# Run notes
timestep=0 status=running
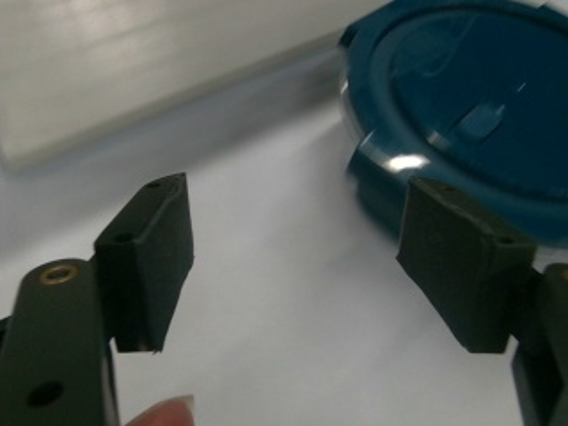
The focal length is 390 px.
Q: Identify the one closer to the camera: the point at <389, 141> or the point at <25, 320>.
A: point at <25, 320>
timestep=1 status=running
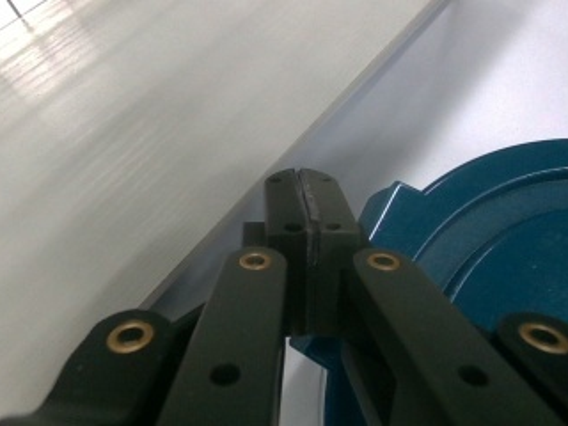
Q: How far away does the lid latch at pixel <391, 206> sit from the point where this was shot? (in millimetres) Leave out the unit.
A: 95
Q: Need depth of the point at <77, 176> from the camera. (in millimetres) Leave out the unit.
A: 159
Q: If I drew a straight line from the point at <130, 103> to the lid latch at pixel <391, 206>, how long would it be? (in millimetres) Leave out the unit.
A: 133
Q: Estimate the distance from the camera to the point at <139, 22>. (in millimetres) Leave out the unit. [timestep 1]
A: 193
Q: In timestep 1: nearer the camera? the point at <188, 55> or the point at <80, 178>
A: point at <80, 178>
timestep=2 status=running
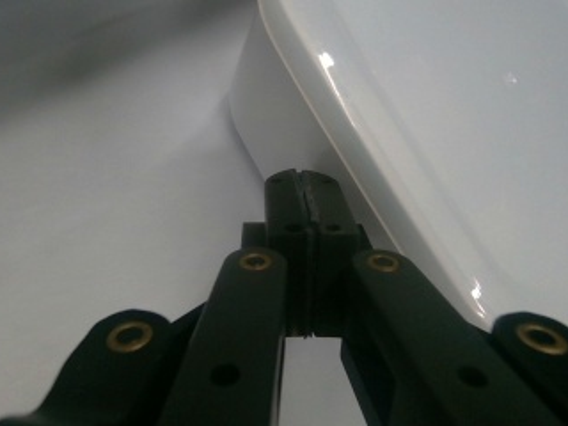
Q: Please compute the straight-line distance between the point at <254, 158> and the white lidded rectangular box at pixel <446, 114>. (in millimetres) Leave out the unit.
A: 68
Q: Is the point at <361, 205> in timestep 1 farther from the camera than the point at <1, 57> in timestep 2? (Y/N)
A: Y
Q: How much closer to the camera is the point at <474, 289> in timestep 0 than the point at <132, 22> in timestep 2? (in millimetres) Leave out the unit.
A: 60
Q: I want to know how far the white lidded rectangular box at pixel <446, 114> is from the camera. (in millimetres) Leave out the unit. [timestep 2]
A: 102
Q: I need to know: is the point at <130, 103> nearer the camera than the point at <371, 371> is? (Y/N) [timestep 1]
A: N
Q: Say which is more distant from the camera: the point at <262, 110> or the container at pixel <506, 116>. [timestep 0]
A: point at <262, 110>
